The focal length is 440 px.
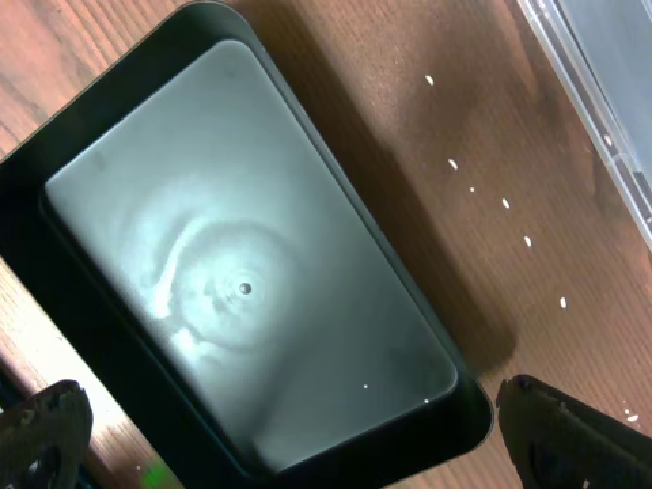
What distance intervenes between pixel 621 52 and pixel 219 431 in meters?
0.322

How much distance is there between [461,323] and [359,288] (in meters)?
0.065

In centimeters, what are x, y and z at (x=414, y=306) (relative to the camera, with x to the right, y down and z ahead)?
(5.2, 3.7, 26.8)

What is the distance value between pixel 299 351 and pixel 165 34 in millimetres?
194

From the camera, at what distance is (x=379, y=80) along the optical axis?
9.41 inches

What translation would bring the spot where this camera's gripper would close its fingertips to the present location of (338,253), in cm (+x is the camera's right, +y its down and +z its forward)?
(1.6, -2.9, 16.7)

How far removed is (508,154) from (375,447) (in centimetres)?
19.5

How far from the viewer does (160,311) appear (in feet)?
0.919

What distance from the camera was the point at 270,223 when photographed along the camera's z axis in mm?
260

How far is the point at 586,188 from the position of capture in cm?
24.7

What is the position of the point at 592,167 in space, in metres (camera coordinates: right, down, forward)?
(0.141, -0.041, 0.244)

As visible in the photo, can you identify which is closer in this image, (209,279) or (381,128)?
(381,128)

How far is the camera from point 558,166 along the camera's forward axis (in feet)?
0.804

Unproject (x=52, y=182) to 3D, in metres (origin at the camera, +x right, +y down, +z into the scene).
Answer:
(-0.172, -0.039, 0.263)

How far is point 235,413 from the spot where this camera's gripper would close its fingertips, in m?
0.224

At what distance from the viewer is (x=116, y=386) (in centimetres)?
25.8

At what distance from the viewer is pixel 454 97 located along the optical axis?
0.785 feet

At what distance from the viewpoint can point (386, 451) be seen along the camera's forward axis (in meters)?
0.278

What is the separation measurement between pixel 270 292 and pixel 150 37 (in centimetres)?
15.4

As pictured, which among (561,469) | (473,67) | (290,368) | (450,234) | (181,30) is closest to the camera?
(561,469)

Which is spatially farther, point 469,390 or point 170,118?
point 469,390

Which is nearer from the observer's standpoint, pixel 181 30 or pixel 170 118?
pixel 181 30

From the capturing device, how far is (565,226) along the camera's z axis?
25.3cm

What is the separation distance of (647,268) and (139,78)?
29.6 cm

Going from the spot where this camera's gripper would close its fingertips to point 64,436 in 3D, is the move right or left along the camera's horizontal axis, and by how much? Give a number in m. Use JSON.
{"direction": "left", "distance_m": 0.045}

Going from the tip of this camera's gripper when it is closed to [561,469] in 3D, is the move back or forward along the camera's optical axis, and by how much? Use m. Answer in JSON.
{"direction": "back", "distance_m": 0.020}

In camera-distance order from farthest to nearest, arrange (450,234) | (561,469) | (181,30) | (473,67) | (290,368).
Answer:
(290,368), (450,234), (473,67), (181,30), (561,469)
